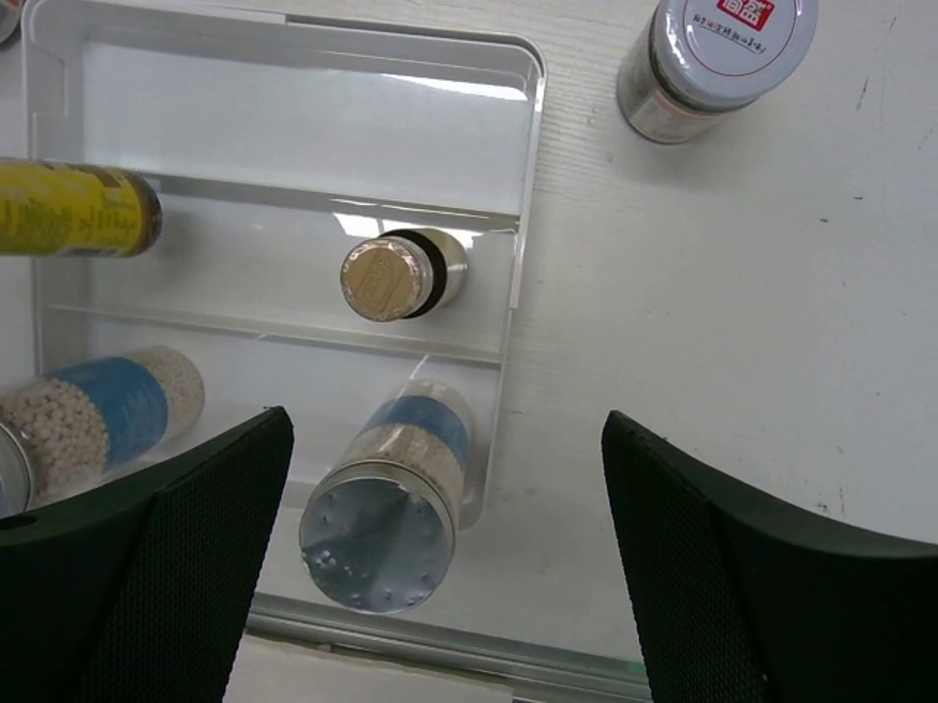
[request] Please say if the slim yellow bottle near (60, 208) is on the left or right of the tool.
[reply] Left
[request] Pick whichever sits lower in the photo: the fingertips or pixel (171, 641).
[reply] Pixel (171, 641)
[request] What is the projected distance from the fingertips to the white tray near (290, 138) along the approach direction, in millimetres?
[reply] 224 mm
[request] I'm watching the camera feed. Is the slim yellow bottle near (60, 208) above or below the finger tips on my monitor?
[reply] Above
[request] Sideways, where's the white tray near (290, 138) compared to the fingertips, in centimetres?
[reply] 9.8 cm to the left
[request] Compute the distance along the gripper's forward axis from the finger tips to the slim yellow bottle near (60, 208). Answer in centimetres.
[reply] 11.6 cm
